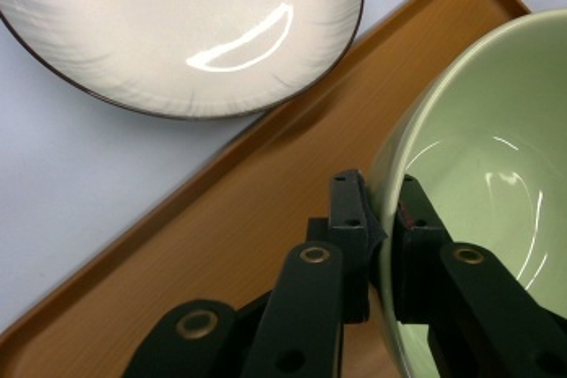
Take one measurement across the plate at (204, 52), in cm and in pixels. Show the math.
True size ≈ 14.2 cm
Edges: (31, 52), (342, 52)
Size in the image = 342 - 31 = 311 px
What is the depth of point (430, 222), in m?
0.08
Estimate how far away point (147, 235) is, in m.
0.17
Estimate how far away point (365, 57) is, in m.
0.23
